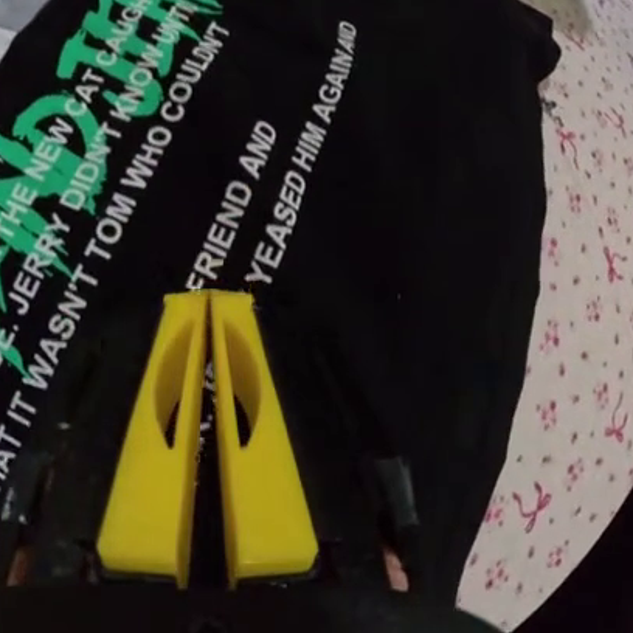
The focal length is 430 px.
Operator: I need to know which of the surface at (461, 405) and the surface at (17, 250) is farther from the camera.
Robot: surface at (461, 405)
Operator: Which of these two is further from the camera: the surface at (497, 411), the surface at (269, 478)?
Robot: surface at (497, 411)
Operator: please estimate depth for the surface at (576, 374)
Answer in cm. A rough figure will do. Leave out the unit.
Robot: 26
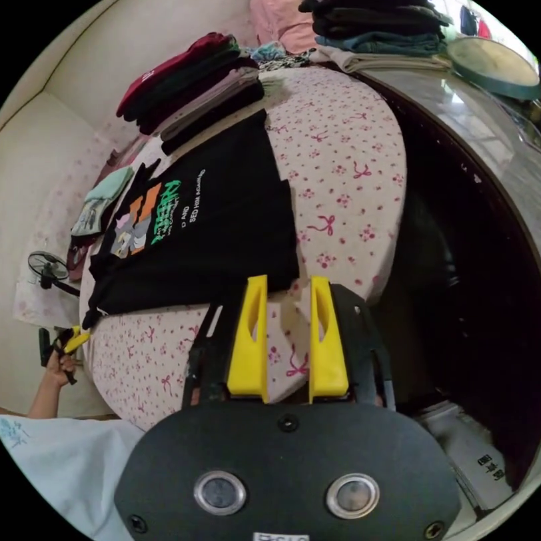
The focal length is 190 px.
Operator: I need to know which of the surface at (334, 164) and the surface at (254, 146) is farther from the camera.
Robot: surface at (254, 146)
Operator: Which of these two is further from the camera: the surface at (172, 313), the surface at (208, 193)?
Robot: surface at (208, 193)
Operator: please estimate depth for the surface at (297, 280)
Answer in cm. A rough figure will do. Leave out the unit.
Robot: 20
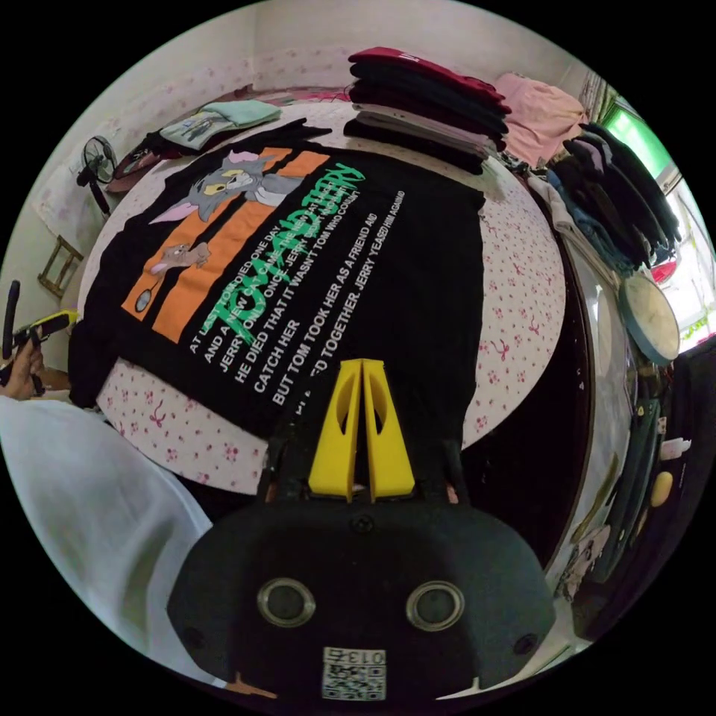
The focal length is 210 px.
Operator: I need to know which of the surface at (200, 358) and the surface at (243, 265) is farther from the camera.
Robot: surface at (243, 265)
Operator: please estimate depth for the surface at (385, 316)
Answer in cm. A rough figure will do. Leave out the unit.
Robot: 23
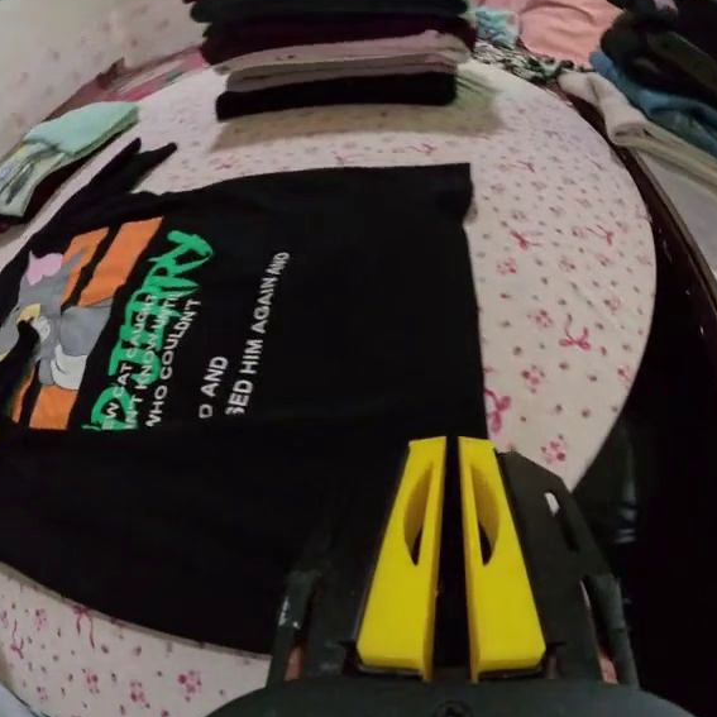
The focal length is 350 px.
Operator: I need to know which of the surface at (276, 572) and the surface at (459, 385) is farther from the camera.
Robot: surface at (459, 385)
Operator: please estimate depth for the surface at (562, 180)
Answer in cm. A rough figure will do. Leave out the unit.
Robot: 36
